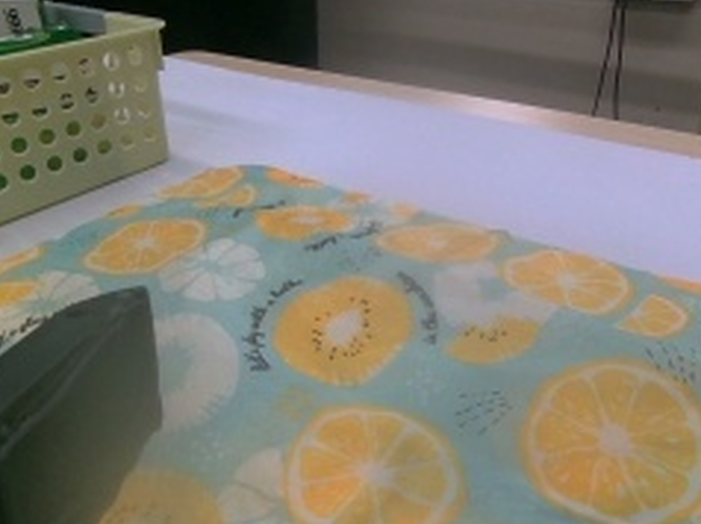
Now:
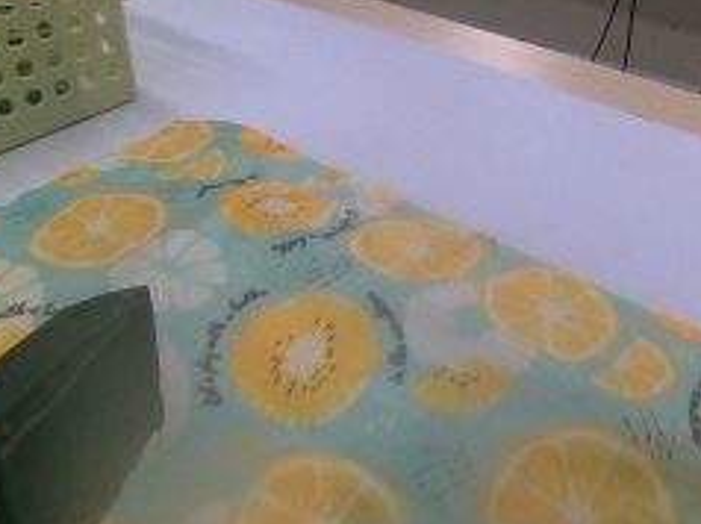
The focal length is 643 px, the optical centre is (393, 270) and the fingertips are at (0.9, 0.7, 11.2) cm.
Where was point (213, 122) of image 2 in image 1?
[242, 166]
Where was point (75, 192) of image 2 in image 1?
[121, 222]
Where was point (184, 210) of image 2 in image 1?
[222, 226]
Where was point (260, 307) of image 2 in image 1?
[298, 293]
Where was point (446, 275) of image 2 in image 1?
[467, 257]
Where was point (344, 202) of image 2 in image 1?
[366, 216]
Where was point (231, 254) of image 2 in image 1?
[268, 255]
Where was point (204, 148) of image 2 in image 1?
[235, 184]
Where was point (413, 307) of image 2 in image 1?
[440, 281]
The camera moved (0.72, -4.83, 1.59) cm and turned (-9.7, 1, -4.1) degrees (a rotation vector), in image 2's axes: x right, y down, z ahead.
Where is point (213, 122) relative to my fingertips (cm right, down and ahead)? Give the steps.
Same point in image 1: (242, 166)
Lens distortion: small
With the camera's turn undone = (242, 166) rotated by (9.7, -1, 4.1) degrees = (235, 38)
Parallax in y = 38 - 122 = -84 px
Pixels from centre = 38 - 270 = -232 px
Depth = (focal length * move down - pixels from centre * move ahead) / parallax = (643 * (-4.83) - (-232) * 1.59) / (-84) = (-3105.69 - (-368.88)) / (-84) = -2736.81 / (-84) = 32.6 cm
Right of the camera = (x - centre x) * depth / focal length = (213 - 393) * 32.6 / 643 = -9.1 cm
Down from the camera = (y - centre y) * depth / focal length = (122 - 270) * 32.6 / 643 = -7.5 cm
From the fingertips = (right, down, depth) - fingertips = (-9.1, -7.5, 32.6) - (0.9, 0.7, 11.2) = (-10.0, -8.2, 21.4) cm
Would the fingertips close on that exact spot? no
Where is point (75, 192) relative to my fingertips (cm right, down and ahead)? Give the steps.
Same point in image 1: (121, 222)
Lens distortion: small
With the camera's turn undone = (121, 222) rotated by (9.7, -1, 4.1) degrees = (107, 89)
Parallax in y = 89 - 192 = -103 px
Pixels from centre = 89 - 270 = -181 px
Depth = (focal length * move down - pixels from centre * move ahead) / parallax = (643 * (-4.83) - (-181) * 1.59) / (-103) = (-3105.69 - (-287.79)) / (-103) = -2817.9 / (-103) = 27.4 cm
Right of the camera ~ -13.7 cm
Down from the camera ~ -3.3 cm
From the fingertips = (right, down, depth) - fingertips = (-13.7, -3.3, 27.4) - (0.9, 0.7, 11.2) = (-14.6, -4.0, 16.2) cm
Would the fingertips close on that exact spot? no
